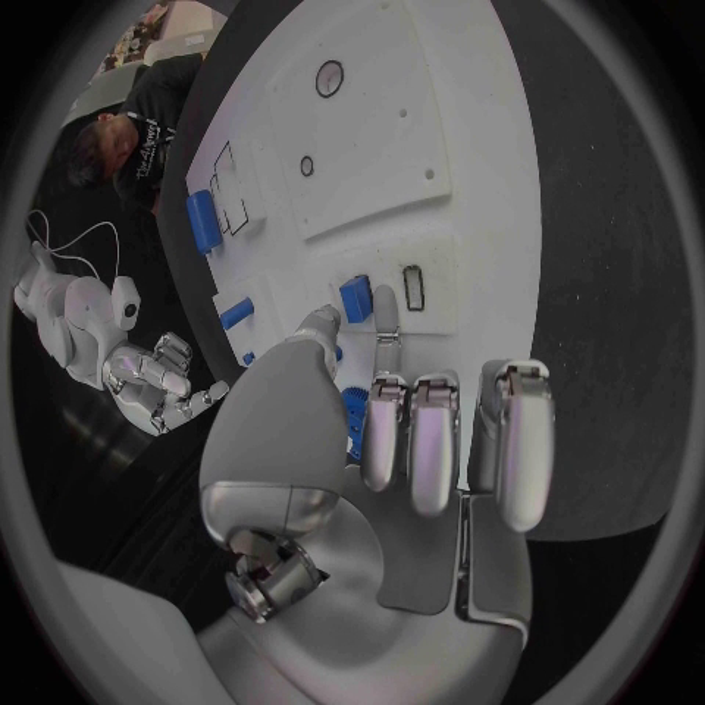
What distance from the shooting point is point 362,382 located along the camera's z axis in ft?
0.647

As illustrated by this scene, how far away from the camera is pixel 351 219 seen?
0.391ft

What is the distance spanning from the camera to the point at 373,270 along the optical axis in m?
0.129

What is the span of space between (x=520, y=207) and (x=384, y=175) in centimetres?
7.9

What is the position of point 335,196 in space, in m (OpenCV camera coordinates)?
(-0.014, -0.082, 0.117)

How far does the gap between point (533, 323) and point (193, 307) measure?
58.9 centimetres

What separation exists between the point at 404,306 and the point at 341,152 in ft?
0.297

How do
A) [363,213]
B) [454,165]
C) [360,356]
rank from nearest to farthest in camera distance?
[454,165] < [363,213] < [360,356]

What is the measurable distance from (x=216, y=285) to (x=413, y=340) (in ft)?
0.986

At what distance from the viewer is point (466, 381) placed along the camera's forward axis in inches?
5.44

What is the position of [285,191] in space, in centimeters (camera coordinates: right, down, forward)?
(-6.0, -10.7, 14.0)

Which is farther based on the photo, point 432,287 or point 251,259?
point 251,259

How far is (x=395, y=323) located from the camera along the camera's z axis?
132mm

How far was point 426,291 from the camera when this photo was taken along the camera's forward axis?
11.8 centimetres

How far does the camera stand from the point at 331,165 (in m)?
0.108

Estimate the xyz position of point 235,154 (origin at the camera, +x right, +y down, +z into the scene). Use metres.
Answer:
(-0.108, -0.140, 0.125)

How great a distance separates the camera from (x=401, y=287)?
12.4 cm

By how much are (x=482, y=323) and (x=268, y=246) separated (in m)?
0.193

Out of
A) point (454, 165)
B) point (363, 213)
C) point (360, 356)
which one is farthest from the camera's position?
point (360, 356)

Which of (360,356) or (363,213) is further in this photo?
(360,356)

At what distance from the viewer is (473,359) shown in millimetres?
128

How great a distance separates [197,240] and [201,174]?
0.272ft

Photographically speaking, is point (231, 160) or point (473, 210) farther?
point (231, 160)
